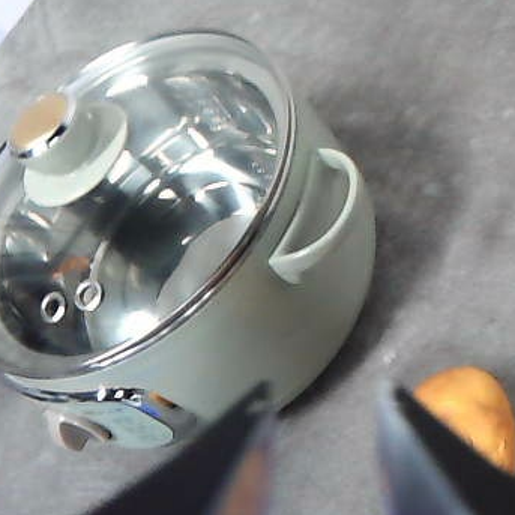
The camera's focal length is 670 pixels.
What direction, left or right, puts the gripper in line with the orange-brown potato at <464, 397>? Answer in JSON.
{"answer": "right"}
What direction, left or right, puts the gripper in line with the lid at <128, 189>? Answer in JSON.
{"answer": "left"}
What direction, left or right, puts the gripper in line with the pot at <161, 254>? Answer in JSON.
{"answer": "left"}
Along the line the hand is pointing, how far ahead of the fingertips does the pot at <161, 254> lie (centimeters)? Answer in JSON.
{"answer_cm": 36.6}
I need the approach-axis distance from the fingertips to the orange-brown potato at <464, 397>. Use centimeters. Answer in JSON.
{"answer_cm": 17.2}
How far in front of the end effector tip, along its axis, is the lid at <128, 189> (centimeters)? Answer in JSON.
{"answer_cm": 36.5}
